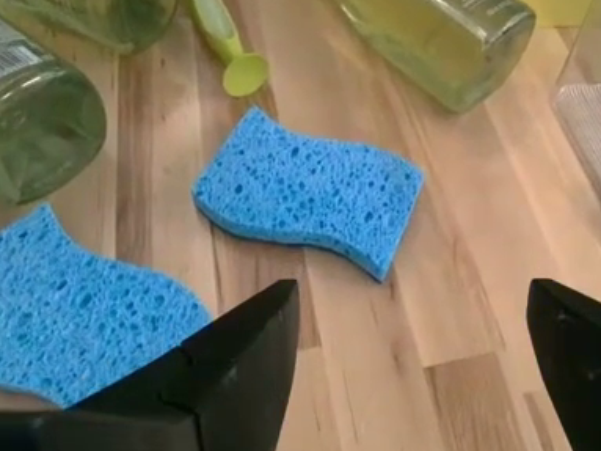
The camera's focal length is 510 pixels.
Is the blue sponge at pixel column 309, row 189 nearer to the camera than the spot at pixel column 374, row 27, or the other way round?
the blue sponge at pixel column 309, row 189
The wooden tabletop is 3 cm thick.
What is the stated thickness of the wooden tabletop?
The tabletop is stated to be 3 cm thick.
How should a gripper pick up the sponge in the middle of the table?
Close the jaws gently across its narrower width, since it is soft and will squash.
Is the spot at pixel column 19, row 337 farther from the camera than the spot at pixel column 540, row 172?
no
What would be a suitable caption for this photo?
A robot gripper reaches over a wooden surface scattered with cleaning supplies.
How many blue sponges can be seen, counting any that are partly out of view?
There are two blue sponges.
